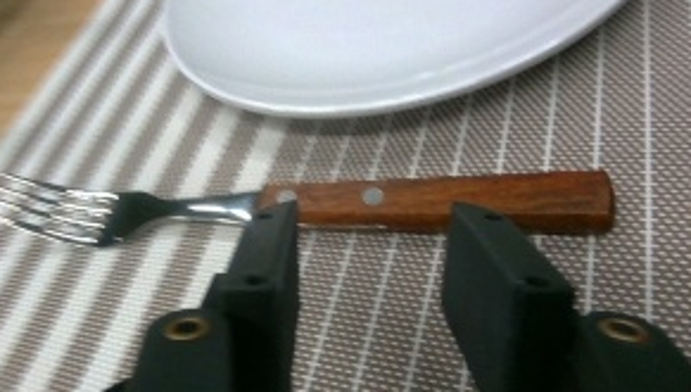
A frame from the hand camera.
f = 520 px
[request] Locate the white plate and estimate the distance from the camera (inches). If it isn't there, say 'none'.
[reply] (x=390, y=10), 8.2 inches
